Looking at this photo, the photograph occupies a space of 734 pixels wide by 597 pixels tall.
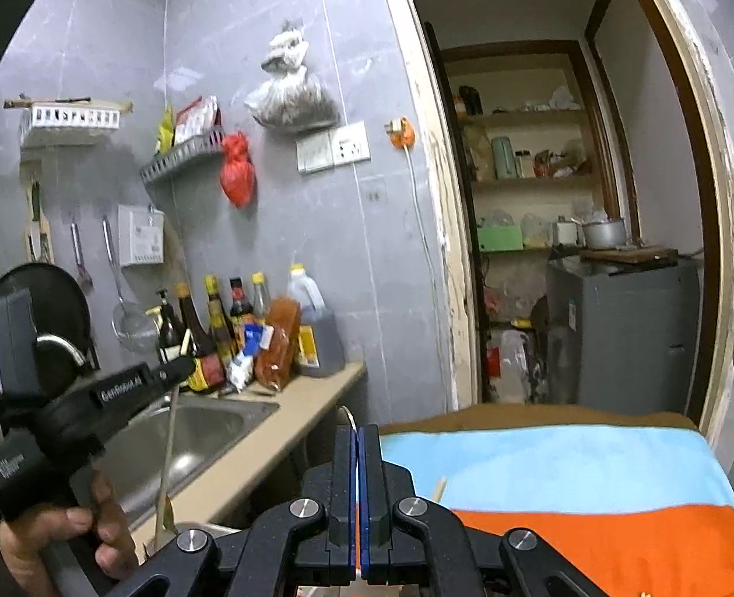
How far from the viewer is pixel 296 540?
65 millimetres

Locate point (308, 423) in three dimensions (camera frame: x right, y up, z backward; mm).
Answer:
(-100, -214, -585)

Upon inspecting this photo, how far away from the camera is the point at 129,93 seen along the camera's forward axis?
2.520 feet

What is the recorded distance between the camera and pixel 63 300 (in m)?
0.570

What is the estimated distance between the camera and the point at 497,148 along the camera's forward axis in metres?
1.800

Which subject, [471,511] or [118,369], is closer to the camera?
[471,511]

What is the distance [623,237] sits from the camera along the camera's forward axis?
3.714ft

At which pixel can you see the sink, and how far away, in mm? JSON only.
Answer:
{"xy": [183, 441], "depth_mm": 718}

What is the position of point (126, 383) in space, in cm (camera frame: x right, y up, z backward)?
(-12.7, -4.2, -15.5)

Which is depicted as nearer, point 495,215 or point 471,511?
point 471,511

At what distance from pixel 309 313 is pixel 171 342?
35.9 centimetres

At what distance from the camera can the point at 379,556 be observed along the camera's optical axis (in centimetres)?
6.2

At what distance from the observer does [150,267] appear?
33.56 inches

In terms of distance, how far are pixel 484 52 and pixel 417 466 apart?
2.101 metres

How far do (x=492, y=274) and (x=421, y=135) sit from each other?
1.404 metres

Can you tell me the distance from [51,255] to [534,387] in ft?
6.380

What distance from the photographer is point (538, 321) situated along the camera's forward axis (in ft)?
5.264

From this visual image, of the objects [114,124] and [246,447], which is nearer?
[246,447]
